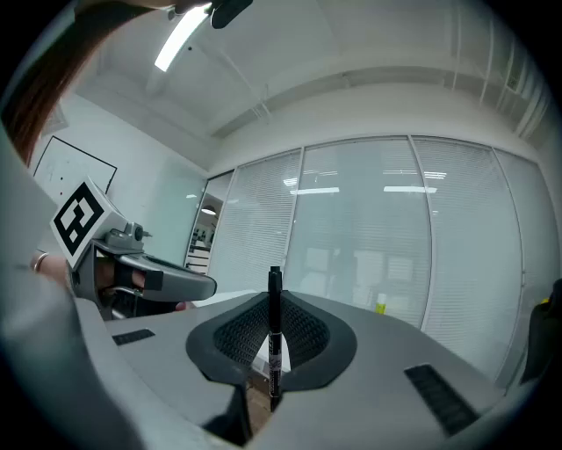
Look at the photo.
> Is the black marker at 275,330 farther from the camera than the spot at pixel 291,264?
no
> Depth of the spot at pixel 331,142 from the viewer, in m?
1.204 m
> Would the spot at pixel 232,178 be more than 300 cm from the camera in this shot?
no
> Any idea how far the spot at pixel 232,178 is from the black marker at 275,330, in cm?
202.8 cm
